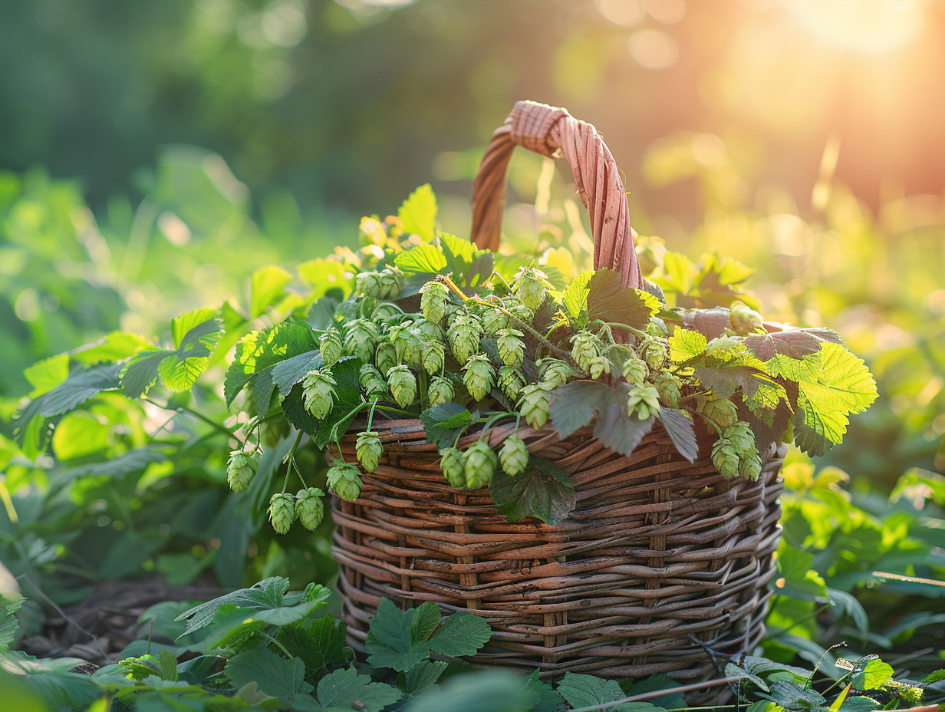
**Is the width of the wicker basket located at (620, 532) above 0.8 meters?**
no

**will need to grip the basket handle, how wide is it
Measure in m. No need to be exact.**
0.12 meters

**How far does the basket handle lie from the point of view of this shot in m? No need to be exact.**
0.62 meters

**Measure the straight-line distance from the wicker basket located at (620, 532) to the basket handle located at (584, 169). Measure in m. No need to be exact.**
0.28 meters

